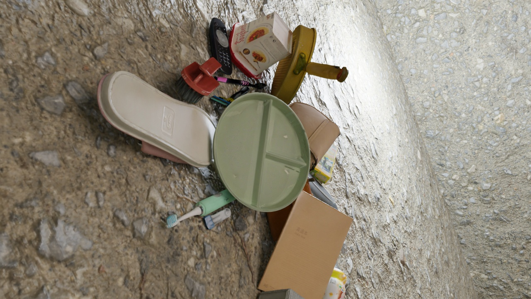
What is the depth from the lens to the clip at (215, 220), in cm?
68.0
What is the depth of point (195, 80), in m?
0.634
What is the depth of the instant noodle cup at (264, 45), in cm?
88.2
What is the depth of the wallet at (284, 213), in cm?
82.0
